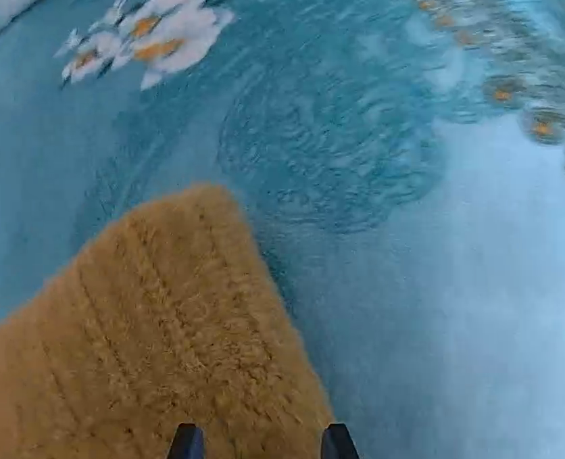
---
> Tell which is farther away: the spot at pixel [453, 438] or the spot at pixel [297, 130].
spot at pixel [297, 130]
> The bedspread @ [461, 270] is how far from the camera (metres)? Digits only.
0.16
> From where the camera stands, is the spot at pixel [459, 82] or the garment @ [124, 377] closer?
garment @ [124, 377]
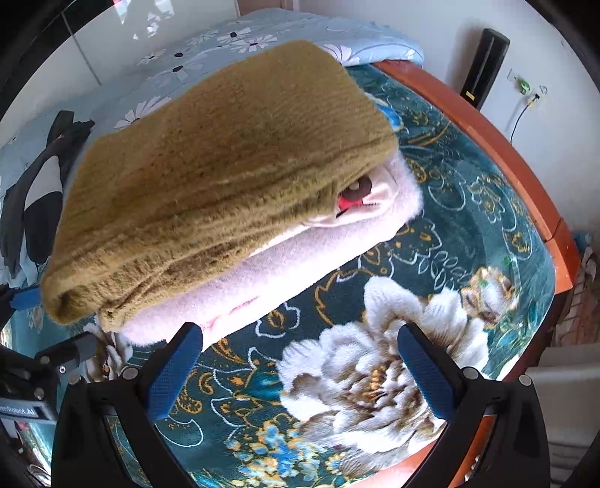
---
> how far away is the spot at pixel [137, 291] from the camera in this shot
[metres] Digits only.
0.12
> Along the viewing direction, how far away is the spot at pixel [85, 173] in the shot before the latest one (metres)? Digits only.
0.26
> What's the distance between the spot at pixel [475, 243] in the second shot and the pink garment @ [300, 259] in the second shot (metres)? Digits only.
0.24
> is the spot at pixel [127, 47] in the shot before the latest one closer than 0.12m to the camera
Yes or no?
No
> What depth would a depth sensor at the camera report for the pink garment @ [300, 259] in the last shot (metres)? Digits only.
0.18
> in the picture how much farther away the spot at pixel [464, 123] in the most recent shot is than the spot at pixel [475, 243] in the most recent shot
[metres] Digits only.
0.09
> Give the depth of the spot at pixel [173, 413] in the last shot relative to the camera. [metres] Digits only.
0.21
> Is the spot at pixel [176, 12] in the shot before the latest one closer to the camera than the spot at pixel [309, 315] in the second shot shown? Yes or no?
No
